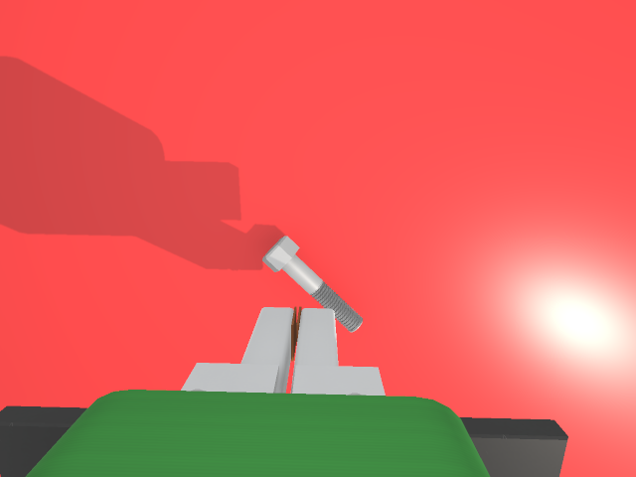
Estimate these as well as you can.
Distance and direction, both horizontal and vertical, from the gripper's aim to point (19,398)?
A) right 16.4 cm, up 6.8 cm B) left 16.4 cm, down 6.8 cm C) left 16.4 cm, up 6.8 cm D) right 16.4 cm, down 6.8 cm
B) left 16.4 cm, down 6.8 cm
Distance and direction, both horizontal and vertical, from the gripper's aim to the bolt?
right 0.4 cm, up 0.9 cm
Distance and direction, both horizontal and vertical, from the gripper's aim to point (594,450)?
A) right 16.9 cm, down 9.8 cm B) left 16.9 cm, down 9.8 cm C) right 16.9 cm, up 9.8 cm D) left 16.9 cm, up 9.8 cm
A) right 16.9 cm, down 9.8 cm
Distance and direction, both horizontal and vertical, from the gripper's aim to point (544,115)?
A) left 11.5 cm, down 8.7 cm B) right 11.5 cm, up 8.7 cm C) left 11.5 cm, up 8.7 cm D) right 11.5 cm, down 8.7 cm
B) right 11.5 cm, up 8.7 cm
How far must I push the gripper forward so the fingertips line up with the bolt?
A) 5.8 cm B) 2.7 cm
B) 2.7 cm
